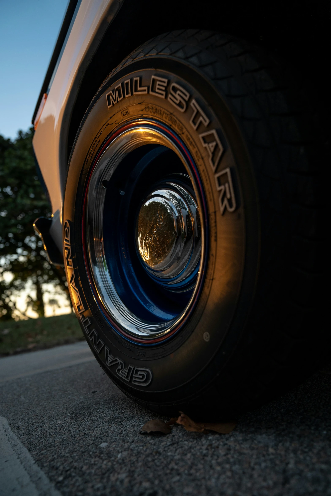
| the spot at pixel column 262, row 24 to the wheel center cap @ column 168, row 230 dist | 384 mm |
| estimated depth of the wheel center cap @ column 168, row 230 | 802 mm |
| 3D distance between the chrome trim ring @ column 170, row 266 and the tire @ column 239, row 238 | 273 mm |
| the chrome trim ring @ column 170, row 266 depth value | 808 mm |
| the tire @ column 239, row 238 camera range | 555 mm |
